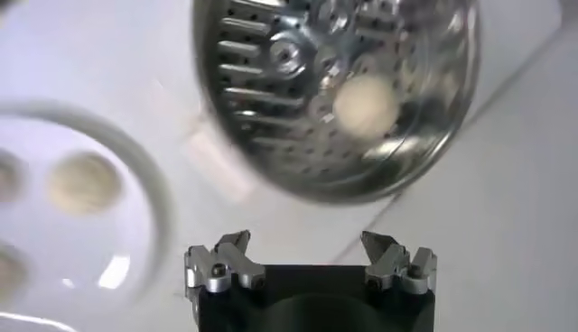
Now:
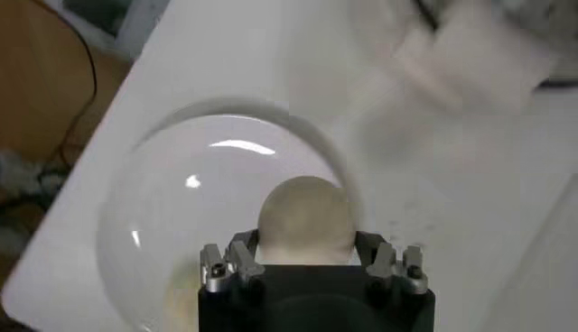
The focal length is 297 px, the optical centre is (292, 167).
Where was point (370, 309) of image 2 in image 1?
on the gripper
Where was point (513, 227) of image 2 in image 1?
[332, 260]
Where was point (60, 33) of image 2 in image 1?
out of view
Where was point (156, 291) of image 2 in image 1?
out of view
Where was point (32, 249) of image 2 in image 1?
out of view
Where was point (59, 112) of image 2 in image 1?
out of view
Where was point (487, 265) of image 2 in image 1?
hidden
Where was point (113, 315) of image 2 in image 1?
out of view
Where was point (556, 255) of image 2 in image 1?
hidden
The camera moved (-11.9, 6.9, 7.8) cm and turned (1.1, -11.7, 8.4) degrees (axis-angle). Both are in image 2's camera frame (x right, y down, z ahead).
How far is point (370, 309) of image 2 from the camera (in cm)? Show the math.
In image 1: it moves with the camera, so can't triangulate
Estimated depth ≈ 13.0 cm
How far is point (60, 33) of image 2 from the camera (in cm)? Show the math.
In image 1: out of view, so can't triangulate
Estimated depth ≈ 99.9 cm
